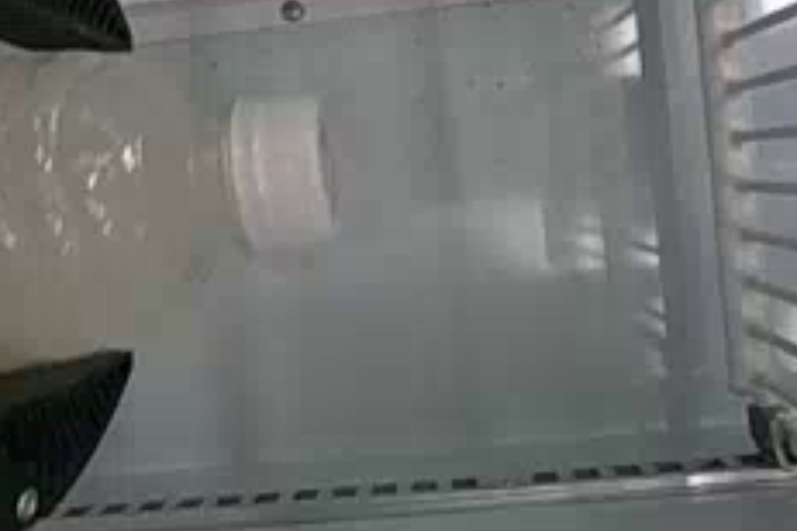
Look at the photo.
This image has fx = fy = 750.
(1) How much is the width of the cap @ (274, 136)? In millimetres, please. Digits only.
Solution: 18
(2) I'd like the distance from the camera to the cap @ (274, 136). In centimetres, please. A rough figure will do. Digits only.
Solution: 14
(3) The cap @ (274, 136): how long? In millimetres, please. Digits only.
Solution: 30
